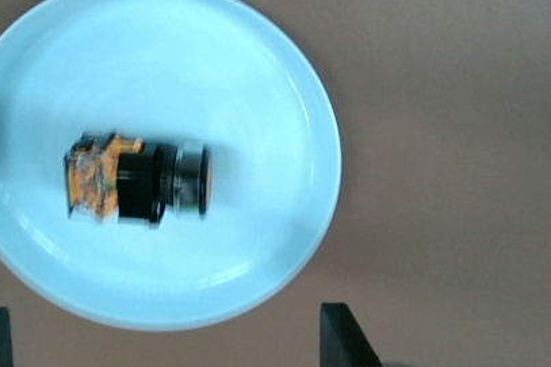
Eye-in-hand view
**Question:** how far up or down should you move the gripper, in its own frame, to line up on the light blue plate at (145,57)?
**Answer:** 8.3 cm up

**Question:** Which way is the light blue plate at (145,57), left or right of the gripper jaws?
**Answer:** Left

